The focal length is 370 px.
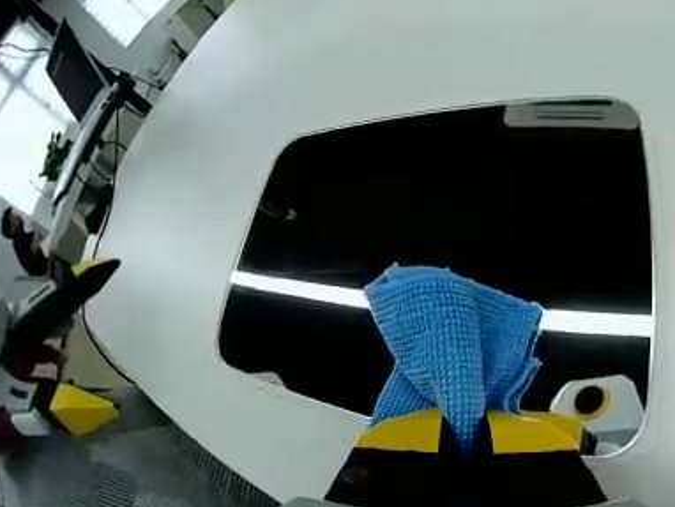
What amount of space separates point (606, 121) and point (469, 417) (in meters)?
0.144

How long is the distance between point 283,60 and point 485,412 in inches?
15.34

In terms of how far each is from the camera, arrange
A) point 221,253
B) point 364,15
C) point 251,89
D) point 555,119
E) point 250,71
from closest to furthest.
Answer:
point 555,119, point 221,253, point 364,15, point 251,89, point 250,71

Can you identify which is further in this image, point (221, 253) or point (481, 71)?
point (221, 253)

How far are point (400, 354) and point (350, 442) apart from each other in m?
0.074

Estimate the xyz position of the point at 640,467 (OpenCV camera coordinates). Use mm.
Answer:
(98, 79, 81)

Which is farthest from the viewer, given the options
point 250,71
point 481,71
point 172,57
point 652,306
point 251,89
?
point 172,57

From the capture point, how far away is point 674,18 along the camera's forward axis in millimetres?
125

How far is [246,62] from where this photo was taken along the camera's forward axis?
44.4 cm

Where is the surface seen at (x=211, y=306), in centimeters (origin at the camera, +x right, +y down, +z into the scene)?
(-9.4, 3.8, 26.0)

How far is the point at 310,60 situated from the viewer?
1.083 feet

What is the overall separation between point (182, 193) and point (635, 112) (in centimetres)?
39.2

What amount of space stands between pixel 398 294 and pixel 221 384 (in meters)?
0.165

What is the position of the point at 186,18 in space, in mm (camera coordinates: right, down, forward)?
(-2196, -2889, 3825)

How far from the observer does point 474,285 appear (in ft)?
0.356

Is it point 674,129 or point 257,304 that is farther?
point 257,304

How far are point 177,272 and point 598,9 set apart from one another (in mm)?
388

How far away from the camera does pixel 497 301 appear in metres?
0.107

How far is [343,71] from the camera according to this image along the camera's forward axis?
283mm

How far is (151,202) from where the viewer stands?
43.2 centimetres

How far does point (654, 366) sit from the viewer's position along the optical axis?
3.55 inches

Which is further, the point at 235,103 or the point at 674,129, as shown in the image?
the point at 235,103

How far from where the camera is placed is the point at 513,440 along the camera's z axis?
7.8 centimetres
